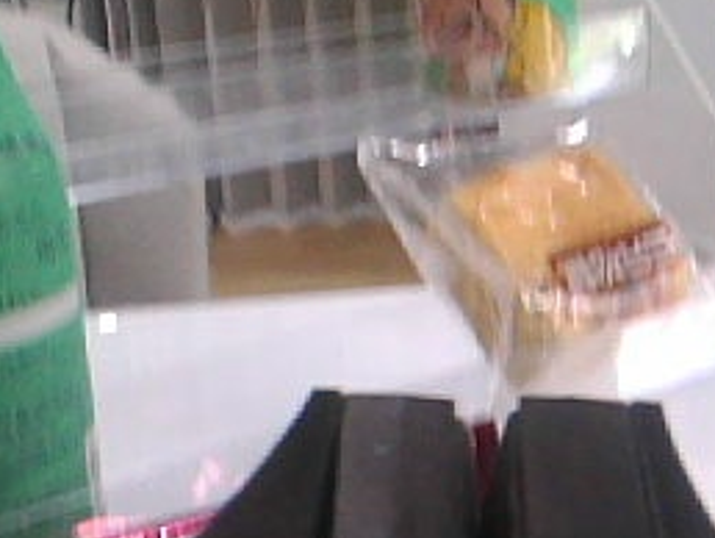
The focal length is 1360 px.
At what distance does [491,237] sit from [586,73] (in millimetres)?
99

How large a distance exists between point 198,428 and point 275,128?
12.72 inches

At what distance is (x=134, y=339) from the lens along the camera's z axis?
924 mm

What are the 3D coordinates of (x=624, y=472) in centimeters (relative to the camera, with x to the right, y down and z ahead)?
(2.0, 1.5, 10.1)

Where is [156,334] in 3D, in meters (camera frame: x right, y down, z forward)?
(-0.132, 0.043, 0.926)

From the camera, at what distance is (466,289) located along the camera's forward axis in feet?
1.579

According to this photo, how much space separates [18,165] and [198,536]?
0.276m

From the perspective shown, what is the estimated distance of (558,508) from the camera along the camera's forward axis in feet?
0.315

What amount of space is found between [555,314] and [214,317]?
520 mm

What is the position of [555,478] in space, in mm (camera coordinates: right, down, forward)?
(15, 15, 100)

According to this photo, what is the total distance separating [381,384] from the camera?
0.793 m

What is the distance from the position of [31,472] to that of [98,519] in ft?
0.070

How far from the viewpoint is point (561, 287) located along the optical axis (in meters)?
0.460

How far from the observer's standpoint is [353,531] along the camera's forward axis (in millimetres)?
96

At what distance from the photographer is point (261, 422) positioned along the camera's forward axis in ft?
2.486

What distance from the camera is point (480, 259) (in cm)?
46.5

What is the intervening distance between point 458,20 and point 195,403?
0.353 m

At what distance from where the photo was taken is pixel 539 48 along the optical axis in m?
0.515
